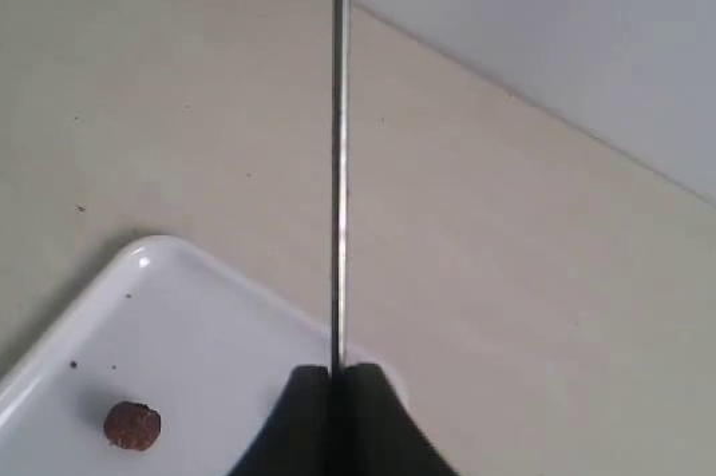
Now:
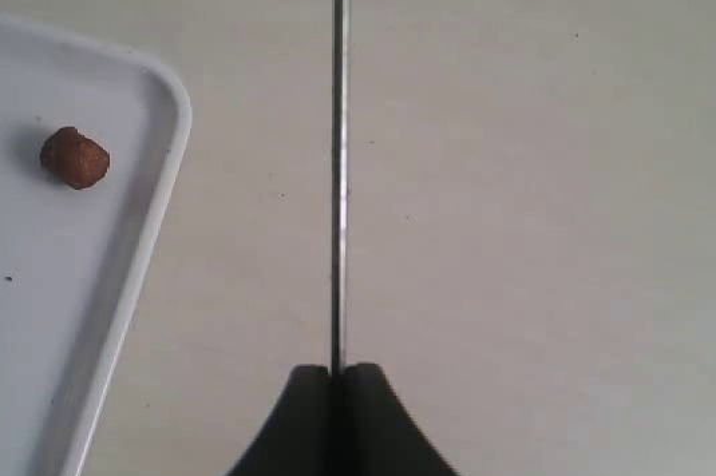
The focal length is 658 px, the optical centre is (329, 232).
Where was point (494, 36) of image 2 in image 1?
[653, 403]
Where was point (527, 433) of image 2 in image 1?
out of view
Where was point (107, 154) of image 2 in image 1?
hidden
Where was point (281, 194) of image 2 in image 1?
out of view
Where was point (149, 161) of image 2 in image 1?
hidden
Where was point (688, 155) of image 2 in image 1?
out of view
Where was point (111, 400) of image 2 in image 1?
out of view
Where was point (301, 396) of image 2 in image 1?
on the gripper
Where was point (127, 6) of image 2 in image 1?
[374, 313]
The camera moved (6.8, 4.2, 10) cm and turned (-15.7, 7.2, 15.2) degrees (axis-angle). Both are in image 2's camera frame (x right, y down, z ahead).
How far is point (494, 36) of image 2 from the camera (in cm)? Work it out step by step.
In image 1: (653, 403)
Lens distortion: small
Without the rotation = (653, 403) rotated by (15.7, -7.2, -15.2) degrees = (560, 143)
Parallax in y = 143 - 36 = 107 px
Pixels from centre = 143 - 232 = -89 px
Depth = (focal length × move down - pixels from centre × move ahead) / parallax = (658 × 4.2 - (-89) × 10) / 107 = (2763.6 - (-890)) / 107 = 3653.6 / 107 = 34.1 cm
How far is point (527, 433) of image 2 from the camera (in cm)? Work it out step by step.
In image 1: out of view, so can't triangulate
Depth ≈ 28.9 cm
